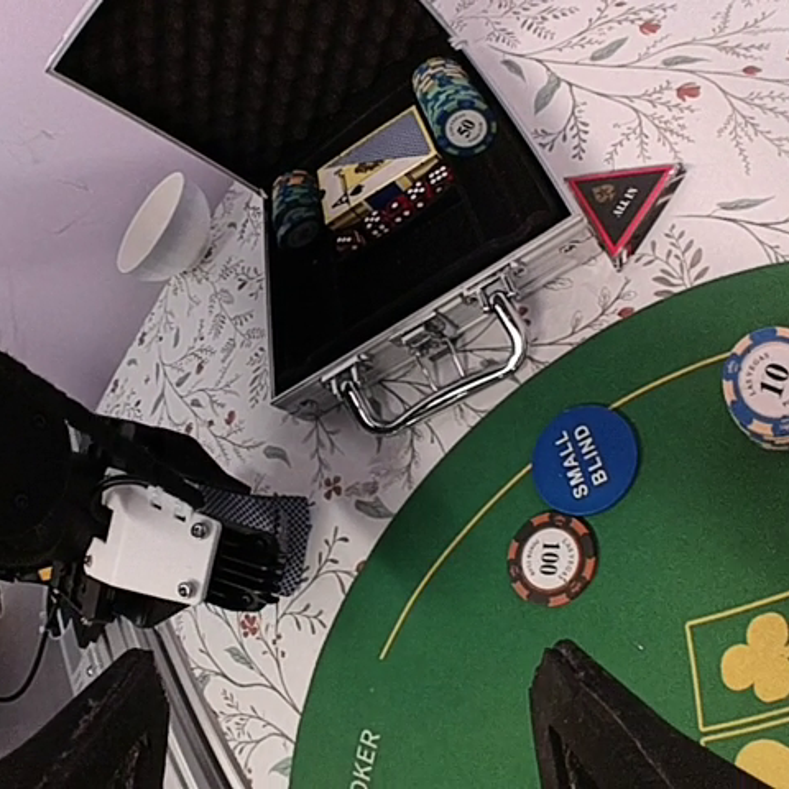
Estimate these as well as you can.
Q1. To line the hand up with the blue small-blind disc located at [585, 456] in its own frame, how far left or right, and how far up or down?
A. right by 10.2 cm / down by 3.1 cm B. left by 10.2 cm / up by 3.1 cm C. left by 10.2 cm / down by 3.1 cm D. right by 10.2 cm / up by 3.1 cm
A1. A

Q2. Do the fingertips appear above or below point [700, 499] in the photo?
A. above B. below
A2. B

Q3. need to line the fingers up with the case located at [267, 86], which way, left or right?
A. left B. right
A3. A

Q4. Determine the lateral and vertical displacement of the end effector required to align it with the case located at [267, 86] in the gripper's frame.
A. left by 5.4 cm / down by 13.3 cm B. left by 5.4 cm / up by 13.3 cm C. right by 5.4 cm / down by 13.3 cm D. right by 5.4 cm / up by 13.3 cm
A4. B

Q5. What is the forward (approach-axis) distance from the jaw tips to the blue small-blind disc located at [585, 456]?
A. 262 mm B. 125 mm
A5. B

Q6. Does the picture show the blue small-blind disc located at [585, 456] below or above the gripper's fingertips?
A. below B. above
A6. B

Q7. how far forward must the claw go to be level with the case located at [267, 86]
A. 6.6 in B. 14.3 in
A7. B

